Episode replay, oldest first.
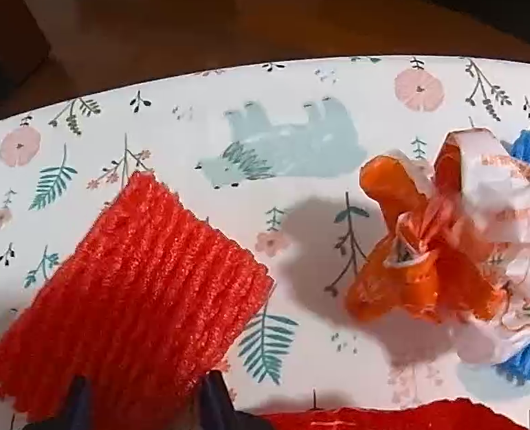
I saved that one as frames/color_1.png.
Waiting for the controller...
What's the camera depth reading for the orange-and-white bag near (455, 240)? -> About 9.3 cm from the camera.
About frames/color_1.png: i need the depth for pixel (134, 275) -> Estimated at 11.8 cm.
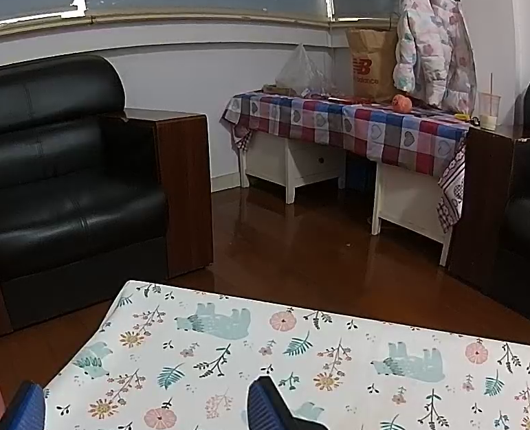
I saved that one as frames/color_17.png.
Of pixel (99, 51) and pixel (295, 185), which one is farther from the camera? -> Pixel (295, 185) is further.
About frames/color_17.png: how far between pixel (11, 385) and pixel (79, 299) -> 35.8 cm
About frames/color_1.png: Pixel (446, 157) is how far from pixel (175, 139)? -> Best guess: 10.9 cm.
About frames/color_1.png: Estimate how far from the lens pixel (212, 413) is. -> It's roughly 9.2 cm from the lens.
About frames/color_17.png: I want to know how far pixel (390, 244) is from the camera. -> 173.5 cm.
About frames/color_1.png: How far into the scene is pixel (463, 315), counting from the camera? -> 9.8 cm from the camera.
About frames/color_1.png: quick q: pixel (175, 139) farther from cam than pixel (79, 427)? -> Yes
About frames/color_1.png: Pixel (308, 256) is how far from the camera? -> Somewhere near 14.2 cm.
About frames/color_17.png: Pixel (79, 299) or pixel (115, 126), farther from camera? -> My answer is pixel (115, 126).
